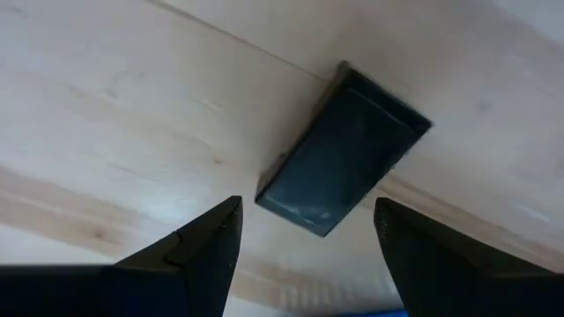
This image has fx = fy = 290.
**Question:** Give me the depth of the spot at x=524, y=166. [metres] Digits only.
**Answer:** 0.117

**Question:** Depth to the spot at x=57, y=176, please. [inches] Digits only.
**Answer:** 5.1

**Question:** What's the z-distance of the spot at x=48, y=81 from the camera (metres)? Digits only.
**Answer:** 0.107

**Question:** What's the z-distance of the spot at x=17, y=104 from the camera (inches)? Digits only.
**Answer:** 4.4

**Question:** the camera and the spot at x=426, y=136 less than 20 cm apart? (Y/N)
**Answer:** Y

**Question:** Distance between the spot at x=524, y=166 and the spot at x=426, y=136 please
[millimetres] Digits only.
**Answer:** 45

